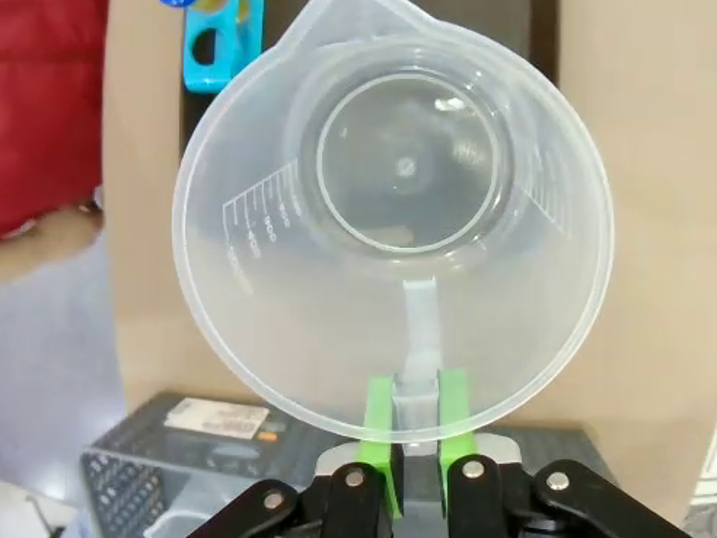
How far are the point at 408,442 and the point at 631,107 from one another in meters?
0.37

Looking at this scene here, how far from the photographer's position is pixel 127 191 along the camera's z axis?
1.452 feet

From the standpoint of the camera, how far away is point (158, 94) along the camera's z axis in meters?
0.42

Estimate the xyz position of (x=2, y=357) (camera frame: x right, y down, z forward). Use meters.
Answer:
(-1.350, 0.337, 1.669)

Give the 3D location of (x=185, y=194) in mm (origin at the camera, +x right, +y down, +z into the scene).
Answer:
(-35, -15, 103)

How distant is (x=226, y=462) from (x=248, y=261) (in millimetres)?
291

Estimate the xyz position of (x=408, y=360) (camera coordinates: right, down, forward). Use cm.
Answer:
(1.4, 2.5, 14.3)

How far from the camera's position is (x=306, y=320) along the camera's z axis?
145 mm

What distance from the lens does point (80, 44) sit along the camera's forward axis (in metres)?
0.47

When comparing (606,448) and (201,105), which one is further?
(606,448)

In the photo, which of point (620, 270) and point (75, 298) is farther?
point (75, 298)

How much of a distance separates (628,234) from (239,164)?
37.3cm

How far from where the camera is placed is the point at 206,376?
1.577ft

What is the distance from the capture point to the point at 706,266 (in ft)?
1.29

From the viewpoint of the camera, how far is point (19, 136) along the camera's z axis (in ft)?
1.48

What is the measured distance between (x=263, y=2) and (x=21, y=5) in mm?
241

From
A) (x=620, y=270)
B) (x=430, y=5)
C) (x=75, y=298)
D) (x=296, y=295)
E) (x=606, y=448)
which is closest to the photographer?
(x=296, y=295)

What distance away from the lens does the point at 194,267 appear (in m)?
0.11

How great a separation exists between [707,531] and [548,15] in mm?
1809

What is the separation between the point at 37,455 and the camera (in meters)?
1.77

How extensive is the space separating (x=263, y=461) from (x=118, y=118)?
31.6cm

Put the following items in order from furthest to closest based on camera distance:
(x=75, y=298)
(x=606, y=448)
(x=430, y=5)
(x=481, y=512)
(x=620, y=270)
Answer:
(x=75, y=298), (x=606, y=448), (x=620, y=270), (x=430, y=5), (x=481, y=512)

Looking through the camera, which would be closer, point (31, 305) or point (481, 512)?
point (481, 512)
